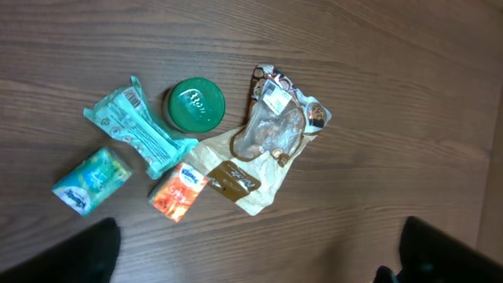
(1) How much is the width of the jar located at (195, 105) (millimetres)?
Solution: 66 millimetres
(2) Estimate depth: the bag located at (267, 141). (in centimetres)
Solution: 40.2 centimetres
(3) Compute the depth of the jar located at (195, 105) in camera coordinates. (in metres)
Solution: 0.297 metres
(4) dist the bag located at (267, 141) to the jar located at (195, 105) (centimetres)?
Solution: 14.4 centimetres
